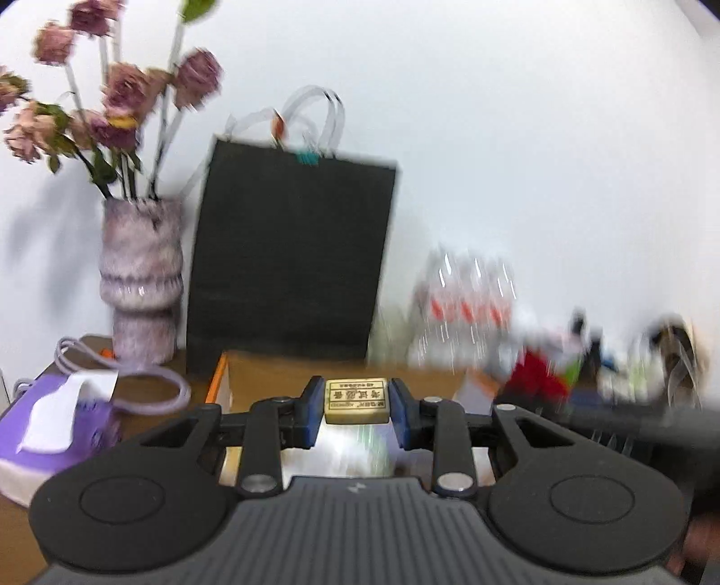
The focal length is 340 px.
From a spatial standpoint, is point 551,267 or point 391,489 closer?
point 391,489

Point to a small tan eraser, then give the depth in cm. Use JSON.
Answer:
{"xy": [356, 400], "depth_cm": 13.8}

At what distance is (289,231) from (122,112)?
0.852 ft

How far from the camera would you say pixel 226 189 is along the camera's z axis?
38.7cm

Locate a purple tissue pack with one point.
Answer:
[59,423]

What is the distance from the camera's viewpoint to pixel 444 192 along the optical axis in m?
0.561

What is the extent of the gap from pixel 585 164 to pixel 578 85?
205 millimetres

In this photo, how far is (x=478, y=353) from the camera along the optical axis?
2.059ft

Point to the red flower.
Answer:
[540, 378]

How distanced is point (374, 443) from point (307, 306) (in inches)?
8.39

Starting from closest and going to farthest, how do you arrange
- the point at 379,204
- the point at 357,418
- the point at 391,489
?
the point at 391,489 < the point at 357,418 < the point at 379,204

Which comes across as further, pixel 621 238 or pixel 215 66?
pixel 621 238

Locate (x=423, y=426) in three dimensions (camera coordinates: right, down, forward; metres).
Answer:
(0.020, 0.039, 0.098)

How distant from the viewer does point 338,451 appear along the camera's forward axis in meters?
0.257

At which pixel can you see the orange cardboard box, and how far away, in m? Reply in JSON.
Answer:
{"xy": [216, 383], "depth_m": 0.312}

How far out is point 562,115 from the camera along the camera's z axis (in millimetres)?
559

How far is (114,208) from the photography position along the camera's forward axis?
0.341 metres

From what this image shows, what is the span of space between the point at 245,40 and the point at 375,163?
331 millimetres

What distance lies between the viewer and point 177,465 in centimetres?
5.9

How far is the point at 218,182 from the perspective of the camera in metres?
0.382

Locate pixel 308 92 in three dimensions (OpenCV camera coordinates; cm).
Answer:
(-8.1, -33.8, 46.4)
